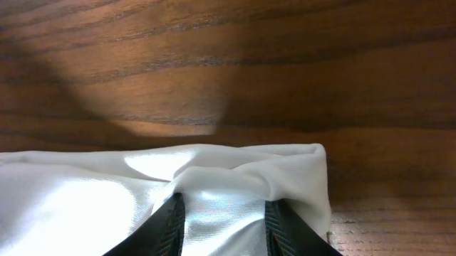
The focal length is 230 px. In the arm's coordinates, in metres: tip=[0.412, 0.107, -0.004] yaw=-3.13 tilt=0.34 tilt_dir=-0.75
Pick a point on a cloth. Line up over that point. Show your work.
Cloth: at (80, 198)
Going straight down, the gripper lands at: (226, 209)
Error right in the image ≈ -0.075 m
Error up in the image ≈ -0.005 m (as if seen from straight overhead; perspective puts the point's pixel above the landing spot)
Image right, in the arm's axes = (cos(yaw), sin(yaw)) = (cos(-3.13), sin(-3.13)) = (-1.000, -0.012)
Image up, in the arm's axes = (-sin(yaw), cos(yaw)) = (0.012, -1.000)
Move = error right × image right + error up × image up = -0.075 × (-1.000, -0.012) + (-0.005) × (0.012, -1.000) = (0.075, 0.006) m
Target = tip + move = (0.412, 0.107) + (0.075, 0.006) = (0.487, 0.113) m
Length of the move = √(0.075² + 0.006²) = 0.075 m
Lined up already (within 0.02 m)? 0.075 ≥ 0.02, so no
